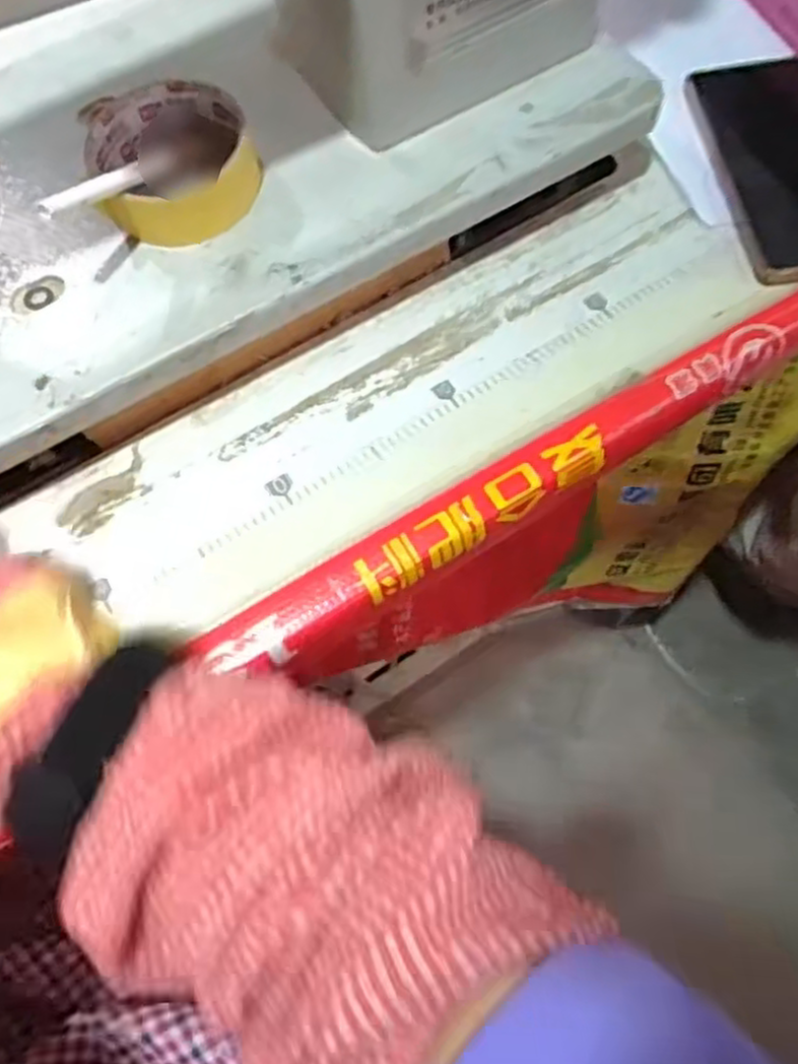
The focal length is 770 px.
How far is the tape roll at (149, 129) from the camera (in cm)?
39.1
